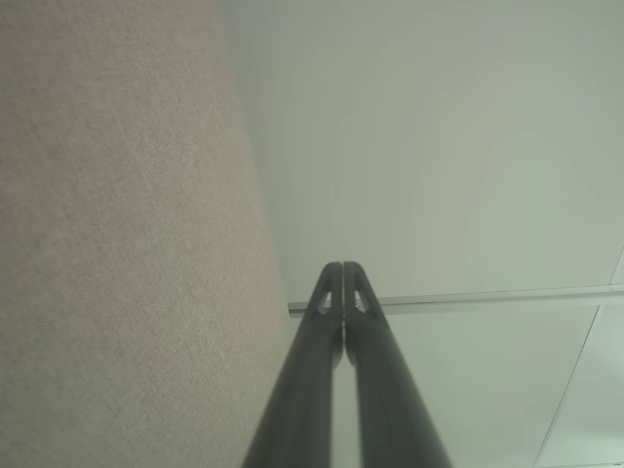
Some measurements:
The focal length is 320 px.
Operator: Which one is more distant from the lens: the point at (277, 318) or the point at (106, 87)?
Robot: the point at (277, 318)
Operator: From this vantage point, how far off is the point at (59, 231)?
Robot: 158 mm
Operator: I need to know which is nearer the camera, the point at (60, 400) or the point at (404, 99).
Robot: the point at (60, 400)
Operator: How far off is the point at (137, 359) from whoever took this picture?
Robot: 196 mm
